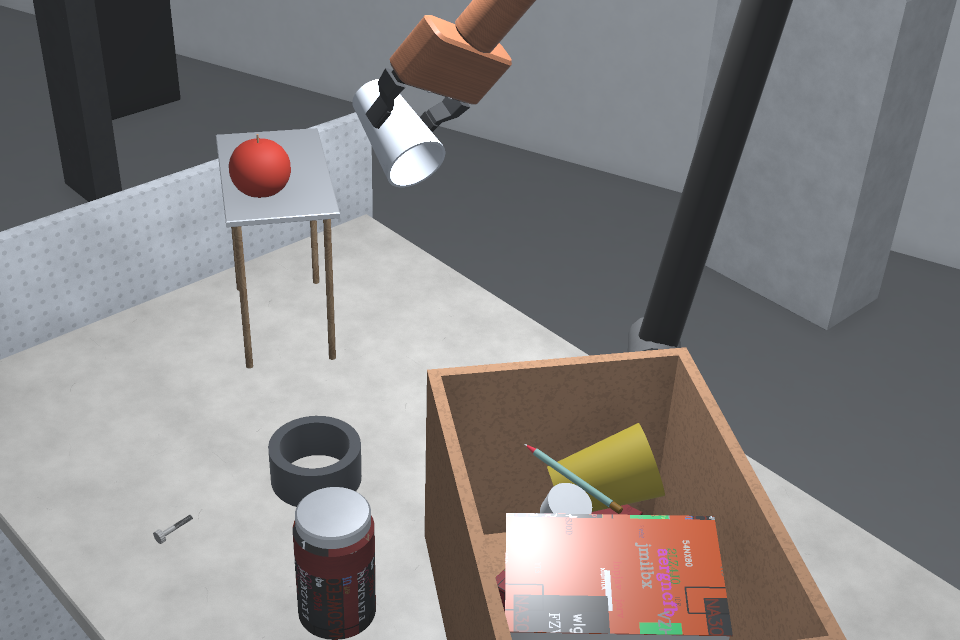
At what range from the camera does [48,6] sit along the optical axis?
3163 millimetres

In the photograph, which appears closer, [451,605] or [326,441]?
[451,605]

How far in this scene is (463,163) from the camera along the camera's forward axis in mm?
3730

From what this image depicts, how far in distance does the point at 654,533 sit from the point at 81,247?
2.735 feet

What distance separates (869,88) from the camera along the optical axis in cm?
272.7

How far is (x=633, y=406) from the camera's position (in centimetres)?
124.2

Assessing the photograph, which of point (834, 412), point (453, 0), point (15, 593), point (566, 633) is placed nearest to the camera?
point (566, 633)

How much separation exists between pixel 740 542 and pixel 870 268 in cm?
214.7

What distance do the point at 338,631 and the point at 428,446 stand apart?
195 millimetres

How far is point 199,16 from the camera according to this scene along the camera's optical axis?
4.186 meters

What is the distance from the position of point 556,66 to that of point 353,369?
2264mm

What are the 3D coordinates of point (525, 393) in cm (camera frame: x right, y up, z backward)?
(4.4, -7.2, -120.6)

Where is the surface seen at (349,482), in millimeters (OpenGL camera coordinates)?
(-141, -176, -1337)

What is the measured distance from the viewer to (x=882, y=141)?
2.804 meters

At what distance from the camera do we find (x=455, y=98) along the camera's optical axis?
1256 mm

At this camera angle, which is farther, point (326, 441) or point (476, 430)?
point (326, 441)

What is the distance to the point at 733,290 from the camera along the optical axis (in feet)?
10.527
